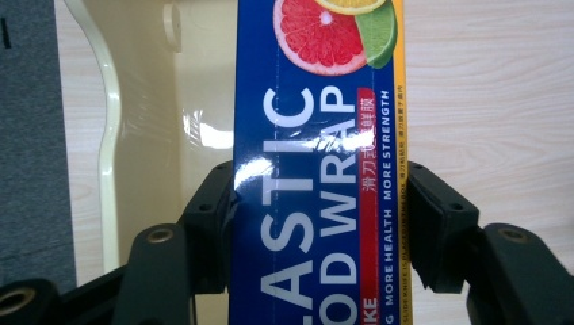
Q1. Estimate how far the spot at column 173, row 119 lies from the spot at column 349, row 125 in the physical scene.
A1. 0.283 metres

Q2. Estimate how far the spot at column 252, row 255 lies from the spot at column 8, row 201 in the physical scene.
A2. 1.222 metres

Q3. Estimate how far the spot at column 394, row 195 lies from the spot at column 490, row 138 in the physical scene.
A3. 0.397 metres

Q4. Given 0.12 metres, is the spot at column 252, row 255 nearer the camera than that?
A4. yes

Q5. Is the spot at column 349, row 125 at less than 0.04 metres from the camera?
A5. no

Q6. does the spot at column 394, row 195 sit further than 0.043 metres away from the lens
A6. yes

Q7. What's the depth to the spot at column 8, row 201?
A7. 0.928 metres

Q8. How far into the scene is the spot at column 490, row 138, counting from the camera?
A8. 0.395 metres

